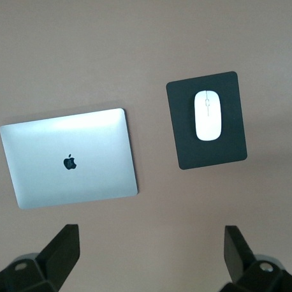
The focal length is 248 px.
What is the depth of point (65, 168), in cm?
59.2
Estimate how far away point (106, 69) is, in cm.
56.3
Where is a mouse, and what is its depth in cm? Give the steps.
Position in the image: (208, 115)
Opposite edges: (206, 90), (209, 140)
Size in the image = √((209 − 206)² + (140 − 90)²) = 50 px
True size ≈ 11.1 cm
Distance from the camera = focal length × true size / size in the image = 248 × 11.1 / 50 = 55.1 cm
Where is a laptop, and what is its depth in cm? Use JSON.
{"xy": [69, 157], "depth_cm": 58.8}
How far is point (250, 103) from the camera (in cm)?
57.0
